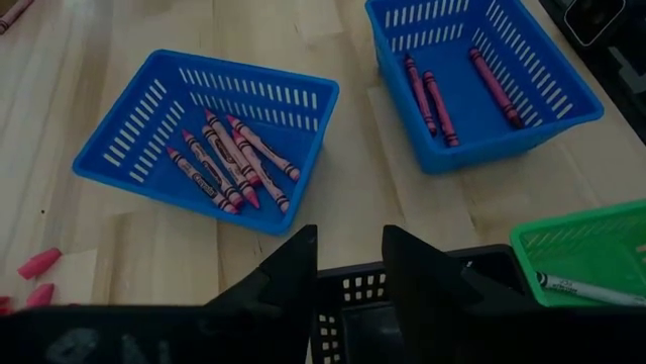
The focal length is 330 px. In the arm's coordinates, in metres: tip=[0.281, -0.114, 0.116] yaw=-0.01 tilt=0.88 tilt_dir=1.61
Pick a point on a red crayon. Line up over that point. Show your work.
Red crayon: at (488, 76)
Spot straight below the gripper: (353, 300)
Error right in the picture ≈ 0.122 m
Error up in the picture ≈ 0.182 m
Picture right, in the arm's axes = (cos(yaw), sin(yaw)) = (cos(-0.01), sin(-0.01)) = (1.000, -0.010)
Picture up, in the arm's axes = (-sin(yaw), cos(yaw)) = (0.010, 1.000)
Move = error right × picture right + error up × picture up = 0.122 × (1.000, -0.010) + 0.182 × (0.010, 1.000) = (0.124, 0.181) m
New position = tip + move = (0.281, -0.114) + (0.124, 0.181) = (0.405, 0.067) m
Length of the move = √(0.124² + 0.181²) = 0.219 m
Lined up already (within 0.02 m)? 0.219 ≥ 0.02, so no
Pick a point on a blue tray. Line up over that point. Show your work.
Blue tray: at (281, 101)
Spot straight below the gripper: (353, 300)
Error right in the picture ≈ -0.049 m
Error up in the picture ≈ 0.144 m
Picture right, in the arm's axes = (cos(yaw), sin(yaw)) = (cos(-0.01), sin(-0.01)) = (1.000, -0.010)
Picture up, in the arm's axes = (-sin(yaw), cos(yaw)) = (0.010, 1.000)
Move = error right × picture right + error up × picture up = -0.049 × (1.000, -0.010) + 0.144 × (0.010, 1.000) = (-0.048, 0.144) m
New position = tip + move = (0.281, -0.114) + (-0.048, 0.144) = (0.233, 0.030) m
Length of the move = √((-0.048)² + 0.144²) = 0.152 m
Lined up already (within 0.02 m)? 0.152 ≥ 0.02, so no
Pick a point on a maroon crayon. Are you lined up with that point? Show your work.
Maroon crayon: at (414, 76)
Spot straight below the gripper: (353, 300)
Error right in the picture ≈ 0.061 m
Error up in the picture ≈ 0.187 m
Picture right, in the arm's axes = (cos(yaw), sin(yaw)) = (cos(-0.01), sin(-0.01)) = (1.000, -0.010)
Picture up, in the arm's axes = (-sin(yaw), cos(yaw)) = (0.010, 1.000)
Move = error right × picture right + error up × picture up = 0.061 × (1.000, -0.010) + 0.187 × (0.010, 1.000) = (0.063, 0.186) m
New position = tip + move = (0.281, -0.114) + (0.063, 0.186) = (0.344, 0.072) m
Length of the move = √(0.063² + 0.186²) = 0.196 m
Lined up (within 0.02 m)? 0.196 ≥ 0.02, so no
